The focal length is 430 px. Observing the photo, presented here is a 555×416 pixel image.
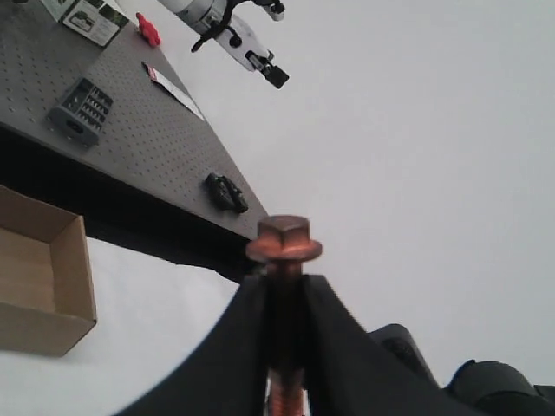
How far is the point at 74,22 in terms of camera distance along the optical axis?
3.086ft

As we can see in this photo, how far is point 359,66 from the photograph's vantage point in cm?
107.3

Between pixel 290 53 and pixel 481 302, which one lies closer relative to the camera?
pixel 481 302

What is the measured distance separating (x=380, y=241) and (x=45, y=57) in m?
0.709

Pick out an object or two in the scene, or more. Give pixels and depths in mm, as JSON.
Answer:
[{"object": "copper bolt", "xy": [284, 246], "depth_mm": 105}]

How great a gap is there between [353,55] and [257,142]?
0.347m

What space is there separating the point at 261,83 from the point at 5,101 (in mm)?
844

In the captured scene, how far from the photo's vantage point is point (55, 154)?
0.530m

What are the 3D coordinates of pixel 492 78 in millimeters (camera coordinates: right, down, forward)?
(427, -222, 862)

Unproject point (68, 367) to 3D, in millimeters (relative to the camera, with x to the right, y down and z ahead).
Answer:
(-189, 160, 390)

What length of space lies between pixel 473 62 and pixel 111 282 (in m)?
0.804

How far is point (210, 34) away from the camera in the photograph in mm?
693

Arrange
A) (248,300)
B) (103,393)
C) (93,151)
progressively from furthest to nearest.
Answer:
(93,151)
(103,393)
(248,300)

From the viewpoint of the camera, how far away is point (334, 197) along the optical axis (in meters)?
1.003

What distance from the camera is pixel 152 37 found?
1663 millimetres

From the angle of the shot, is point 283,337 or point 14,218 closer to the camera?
point 283,337

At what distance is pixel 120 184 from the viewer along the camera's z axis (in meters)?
0.607

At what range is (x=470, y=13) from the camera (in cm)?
93.0
